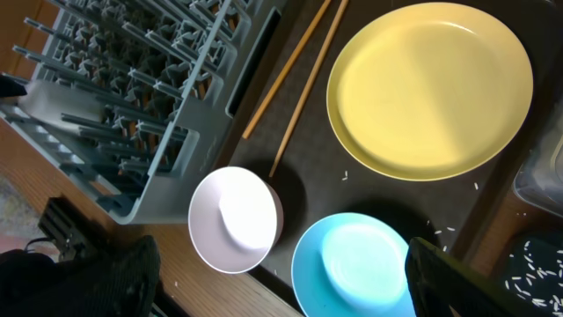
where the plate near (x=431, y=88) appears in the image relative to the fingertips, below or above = Above.
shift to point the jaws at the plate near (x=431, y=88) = 6 in to the right, 1 in up.
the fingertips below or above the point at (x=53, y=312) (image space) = Above.
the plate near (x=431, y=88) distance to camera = 12 in.
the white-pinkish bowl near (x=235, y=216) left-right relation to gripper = Left.
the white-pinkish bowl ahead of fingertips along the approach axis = 9 in.
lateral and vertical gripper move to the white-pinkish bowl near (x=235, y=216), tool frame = 2 in to the left, 6 in down.
